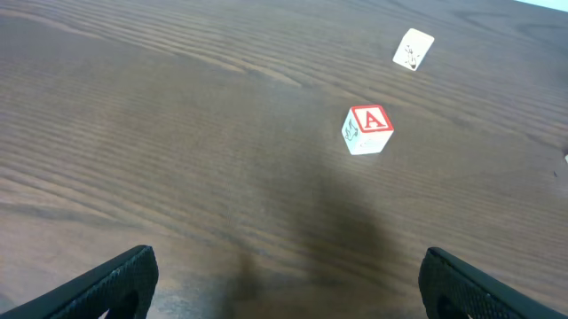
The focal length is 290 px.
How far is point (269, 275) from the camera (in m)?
0.19
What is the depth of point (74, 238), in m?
0.19
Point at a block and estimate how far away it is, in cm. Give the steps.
Position in the image: (367, 129)
Edges: (342, 131), (392, 127)
Size in pixels = √((392 - 342)² + (131 - 127)²) = 50 px
True size ≈ 4.3 cm
Distance from the camera = focal length · true size / size in pixels = 290 · 4.3 / 50 = 24.9 cm
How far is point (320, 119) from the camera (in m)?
0.27
